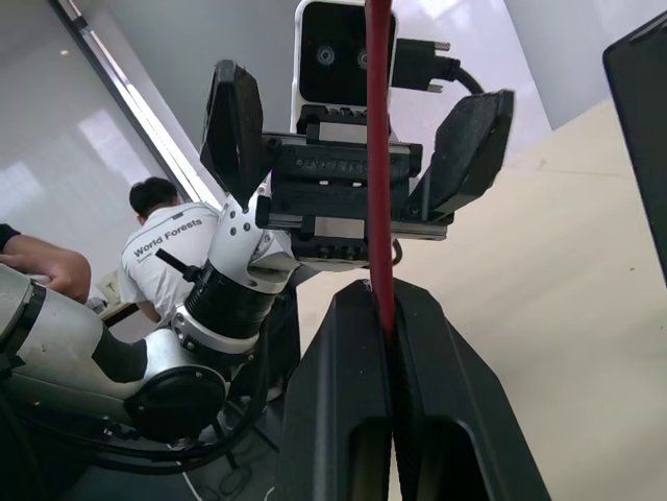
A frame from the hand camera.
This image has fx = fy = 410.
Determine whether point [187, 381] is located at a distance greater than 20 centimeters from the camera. Yes.
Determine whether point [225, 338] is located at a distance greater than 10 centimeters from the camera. Yes.
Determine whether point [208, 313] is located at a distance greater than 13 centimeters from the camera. Yes.
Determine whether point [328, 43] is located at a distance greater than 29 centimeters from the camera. No.
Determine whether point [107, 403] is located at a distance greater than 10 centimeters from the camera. Yes.
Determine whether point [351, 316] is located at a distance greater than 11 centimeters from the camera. No.
